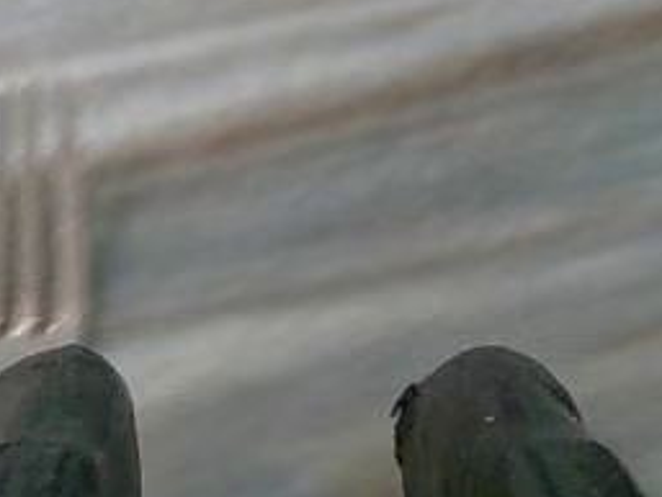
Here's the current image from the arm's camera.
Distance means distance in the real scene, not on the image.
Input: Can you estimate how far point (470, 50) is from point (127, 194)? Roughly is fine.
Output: I'd say 64 mm.
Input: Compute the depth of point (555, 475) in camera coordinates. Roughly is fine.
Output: Roughly 75 mm.
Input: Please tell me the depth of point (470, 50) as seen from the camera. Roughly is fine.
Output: About 184 mm.
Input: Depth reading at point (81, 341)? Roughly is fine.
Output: Around 139 mm.
